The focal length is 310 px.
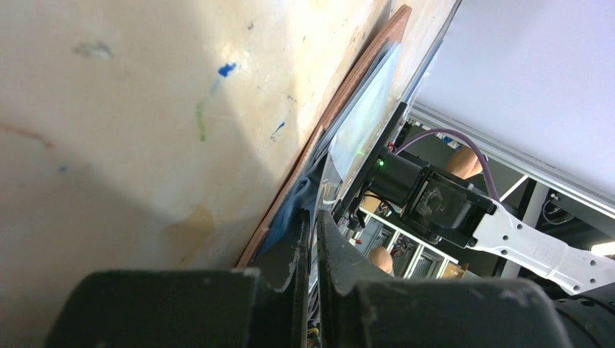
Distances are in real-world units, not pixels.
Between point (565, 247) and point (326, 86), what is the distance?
1.419 ft

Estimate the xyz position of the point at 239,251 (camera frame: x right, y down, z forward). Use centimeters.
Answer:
(-2.6, 2.7, 11.0)

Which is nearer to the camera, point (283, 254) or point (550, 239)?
point (283, 254)

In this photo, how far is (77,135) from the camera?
0.033 m

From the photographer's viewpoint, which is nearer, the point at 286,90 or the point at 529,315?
the point at 529,315

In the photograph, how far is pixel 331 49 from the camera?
88 millimetres

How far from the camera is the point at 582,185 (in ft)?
2.234

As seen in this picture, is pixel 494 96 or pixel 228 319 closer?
pixel 228 319

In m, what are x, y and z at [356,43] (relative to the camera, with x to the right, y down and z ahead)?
(0.015, -0.045, 0.108)

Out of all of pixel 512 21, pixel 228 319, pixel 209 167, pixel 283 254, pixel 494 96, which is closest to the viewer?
pixel 228 319

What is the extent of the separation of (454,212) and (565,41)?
1.129 ft

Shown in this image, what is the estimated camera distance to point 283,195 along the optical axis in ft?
0.385

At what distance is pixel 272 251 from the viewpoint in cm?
9.1

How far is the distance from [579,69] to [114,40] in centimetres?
66.2

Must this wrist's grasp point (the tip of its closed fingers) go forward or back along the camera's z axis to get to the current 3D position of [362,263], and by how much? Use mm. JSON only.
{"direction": "back", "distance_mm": 66}

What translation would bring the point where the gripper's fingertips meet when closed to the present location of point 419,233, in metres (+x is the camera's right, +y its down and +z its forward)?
(0.136, 0.056, 0.248)

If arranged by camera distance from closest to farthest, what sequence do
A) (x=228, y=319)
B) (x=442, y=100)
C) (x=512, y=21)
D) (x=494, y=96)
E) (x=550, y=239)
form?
(x=228, y=319)
(x=550, y=239)
(x=512, y=21)
(x=494, y=96)
(x=442, y=100)

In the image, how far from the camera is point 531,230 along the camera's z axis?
0.381 metres

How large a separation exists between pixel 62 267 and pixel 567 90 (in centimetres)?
70.2

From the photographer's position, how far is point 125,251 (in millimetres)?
51

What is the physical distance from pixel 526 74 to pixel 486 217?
33.5 cm

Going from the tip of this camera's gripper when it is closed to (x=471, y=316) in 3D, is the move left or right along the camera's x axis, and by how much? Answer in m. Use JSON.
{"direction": "right", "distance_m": 0.016}

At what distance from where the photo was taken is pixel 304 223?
121 millimetres

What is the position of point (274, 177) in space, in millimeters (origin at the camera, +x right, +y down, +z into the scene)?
(-12, 1, 102)

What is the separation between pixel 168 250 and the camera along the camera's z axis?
6.4 centimetres

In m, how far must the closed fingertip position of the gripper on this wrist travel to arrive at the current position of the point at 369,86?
0.065

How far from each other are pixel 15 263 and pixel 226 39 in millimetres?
38
